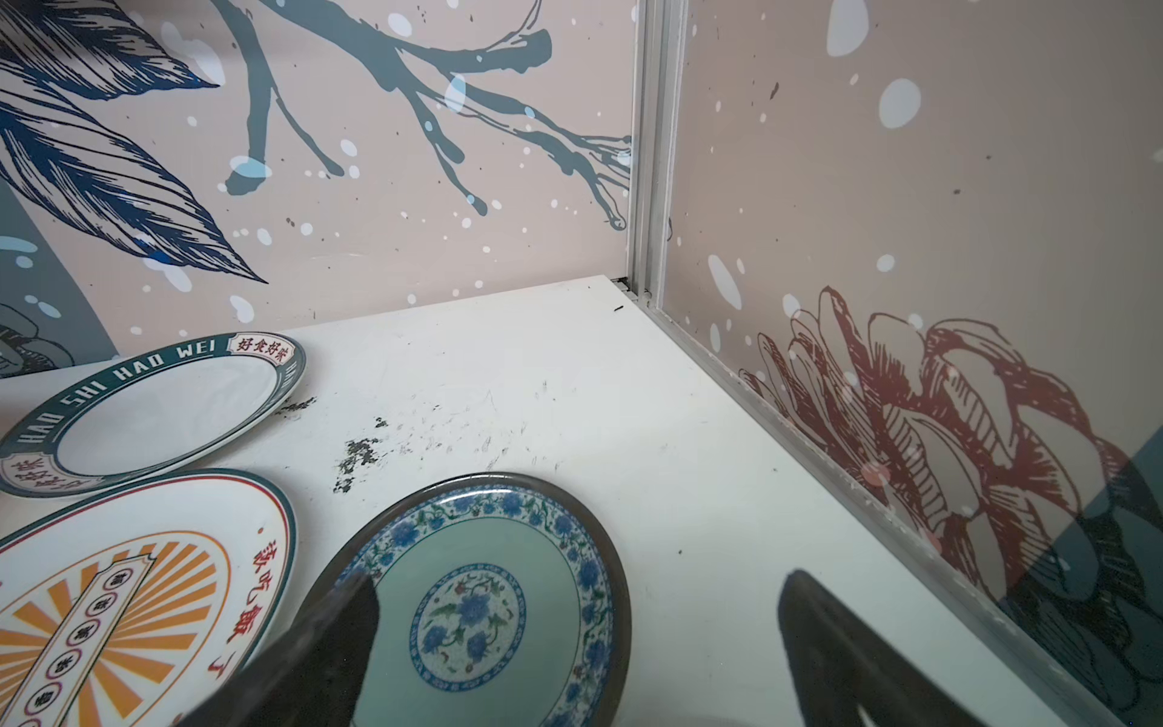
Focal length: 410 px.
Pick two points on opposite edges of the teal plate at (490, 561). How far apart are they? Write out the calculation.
True size ≈ 15.0 cm
Edges: (305, 600), (629, 600)
Size in the image = 629 - 305 = 324 px
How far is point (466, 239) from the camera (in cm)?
47.3
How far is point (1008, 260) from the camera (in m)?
0.200
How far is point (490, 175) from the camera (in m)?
0.451
